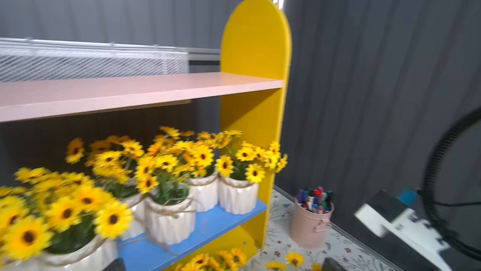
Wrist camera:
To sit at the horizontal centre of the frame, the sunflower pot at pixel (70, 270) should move right.
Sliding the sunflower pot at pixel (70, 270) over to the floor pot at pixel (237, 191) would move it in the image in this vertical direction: up.
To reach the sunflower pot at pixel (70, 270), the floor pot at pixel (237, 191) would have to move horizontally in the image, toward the left.
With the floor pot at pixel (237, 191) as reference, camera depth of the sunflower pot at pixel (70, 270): closer.
